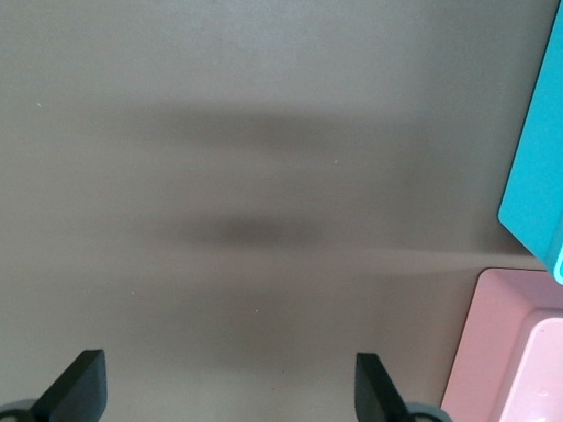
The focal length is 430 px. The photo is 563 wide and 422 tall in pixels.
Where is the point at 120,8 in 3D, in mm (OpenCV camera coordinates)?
(-130, -163, 333)

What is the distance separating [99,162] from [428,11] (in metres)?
0.309

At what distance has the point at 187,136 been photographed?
372 millimetres

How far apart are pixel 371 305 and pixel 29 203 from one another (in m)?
0.349

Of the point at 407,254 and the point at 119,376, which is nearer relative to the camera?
the point at 407,254

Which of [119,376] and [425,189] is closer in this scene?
[425,189]

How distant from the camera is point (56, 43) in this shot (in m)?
0.338

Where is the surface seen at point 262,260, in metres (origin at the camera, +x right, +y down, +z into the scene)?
(-0.019, 0.048, 0.418)

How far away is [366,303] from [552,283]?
0.171 metres

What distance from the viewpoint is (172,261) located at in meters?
0.412

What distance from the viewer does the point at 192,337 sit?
1.455 ft

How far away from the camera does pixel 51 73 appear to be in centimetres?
34.6

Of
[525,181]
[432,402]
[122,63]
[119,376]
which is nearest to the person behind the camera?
[122,63]

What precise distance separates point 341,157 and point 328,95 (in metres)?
0.056

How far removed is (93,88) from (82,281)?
189mm

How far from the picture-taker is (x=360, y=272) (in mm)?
429

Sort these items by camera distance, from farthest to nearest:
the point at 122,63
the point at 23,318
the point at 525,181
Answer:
the point at 23,318
the point at 525,181
the point at 122,63

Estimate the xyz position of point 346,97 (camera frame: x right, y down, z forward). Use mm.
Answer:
(56, -99, 369)

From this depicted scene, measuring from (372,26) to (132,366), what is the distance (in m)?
0.411

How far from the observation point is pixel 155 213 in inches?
15.52

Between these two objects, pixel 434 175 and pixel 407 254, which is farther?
pixel 407 254

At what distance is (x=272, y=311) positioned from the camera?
0.438 metres

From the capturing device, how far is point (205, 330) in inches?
17.39
